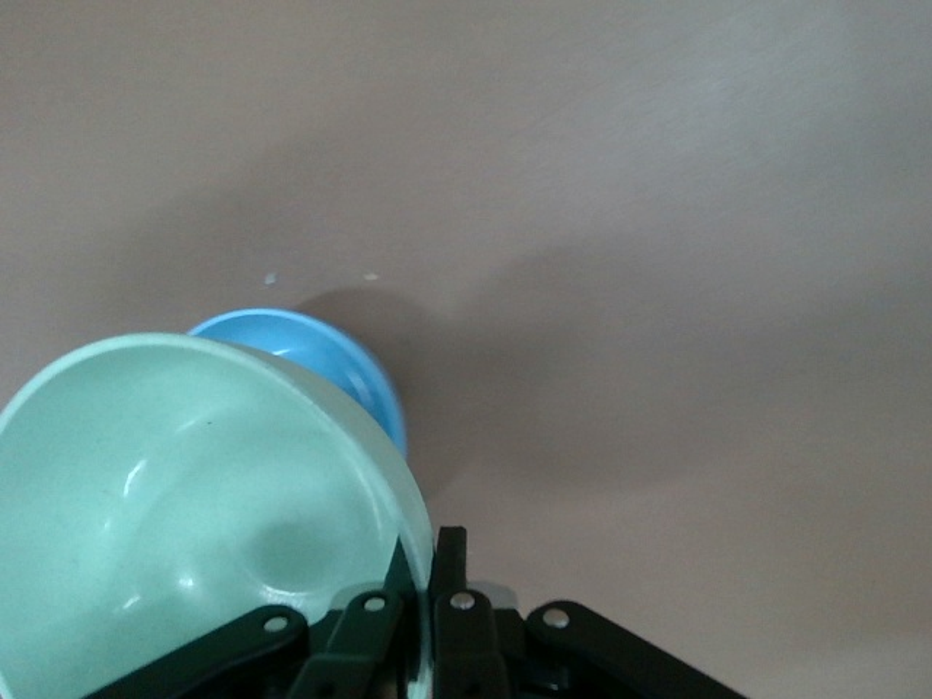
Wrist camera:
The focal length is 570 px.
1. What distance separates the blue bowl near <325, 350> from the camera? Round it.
27 centimeters
